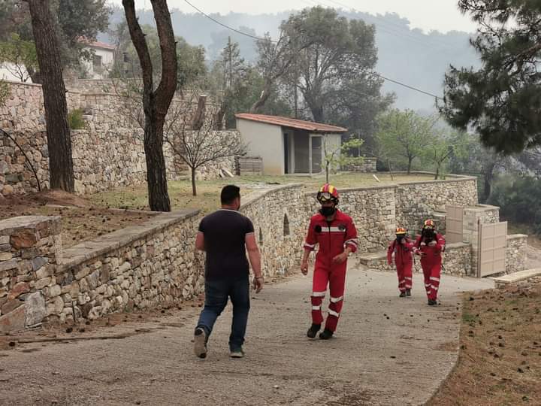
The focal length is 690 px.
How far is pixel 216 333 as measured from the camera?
798 centimetres

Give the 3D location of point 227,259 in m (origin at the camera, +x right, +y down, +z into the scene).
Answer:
(-0.40, 0.52, 6.41)

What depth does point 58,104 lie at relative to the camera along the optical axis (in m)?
15.9

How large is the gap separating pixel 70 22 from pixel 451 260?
25.0 meters

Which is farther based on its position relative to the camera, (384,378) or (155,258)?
(155,258)

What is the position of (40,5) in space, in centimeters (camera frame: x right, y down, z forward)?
(-520, -446, 1560)

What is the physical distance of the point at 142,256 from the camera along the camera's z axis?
35.7ft

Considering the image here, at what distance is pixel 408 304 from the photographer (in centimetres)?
1276

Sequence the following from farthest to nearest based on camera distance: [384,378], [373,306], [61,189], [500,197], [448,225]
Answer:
[500,197] > [448,225] > [61,189] > [373,306] > [384,378]

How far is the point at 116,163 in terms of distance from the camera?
20.9m

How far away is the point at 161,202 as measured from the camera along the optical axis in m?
15.0

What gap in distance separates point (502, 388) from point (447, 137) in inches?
1974

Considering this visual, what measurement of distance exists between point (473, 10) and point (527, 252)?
107ft

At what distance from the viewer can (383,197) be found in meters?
33.0

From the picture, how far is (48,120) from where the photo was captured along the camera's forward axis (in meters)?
15.8

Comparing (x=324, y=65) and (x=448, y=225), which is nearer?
(x=448, y=225)

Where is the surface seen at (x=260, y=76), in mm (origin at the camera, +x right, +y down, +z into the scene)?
(-834, -10414, 56812)

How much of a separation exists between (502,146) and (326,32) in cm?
4399

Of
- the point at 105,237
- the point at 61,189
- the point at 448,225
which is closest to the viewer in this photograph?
the point at 105,237

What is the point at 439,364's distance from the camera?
6234 millimetres

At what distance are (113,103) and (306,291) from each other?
1850cm

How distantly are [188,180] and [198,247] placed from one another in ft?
71.6

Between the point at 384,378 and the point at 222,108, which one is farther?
the point at 222,108
